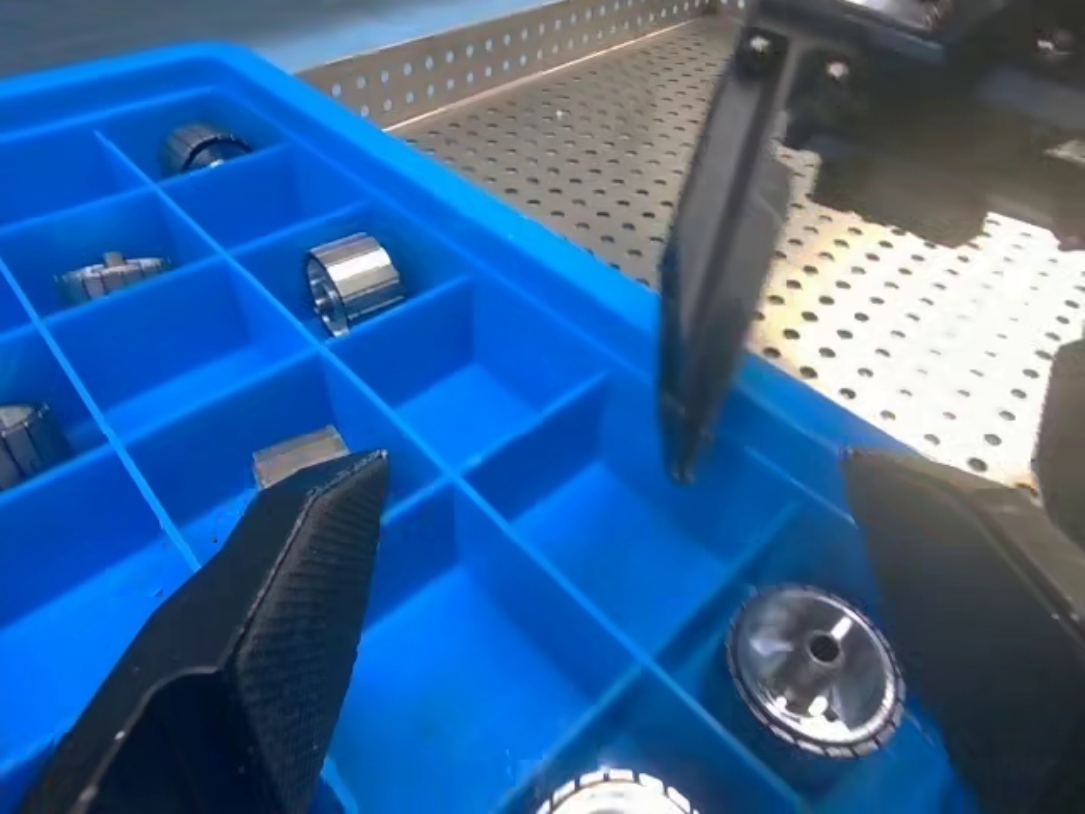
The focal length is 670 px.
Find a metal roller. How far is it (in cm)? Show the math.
Position in the image: (351, 275)
Edges: (314, 299), (389, 258)
Apparent size = √((389 − 314)² + (299 − 258)²) = 85 px
Physical size ≈ 2.8 cm
Distance from the camera = focal length × physical size ÷ apparent size = 670 × 2.8 ÷ 85 = 22.1 cm
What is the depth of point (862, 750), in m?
0.124
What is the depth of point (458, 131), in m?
0.368
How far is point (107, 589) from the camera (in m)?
0.161
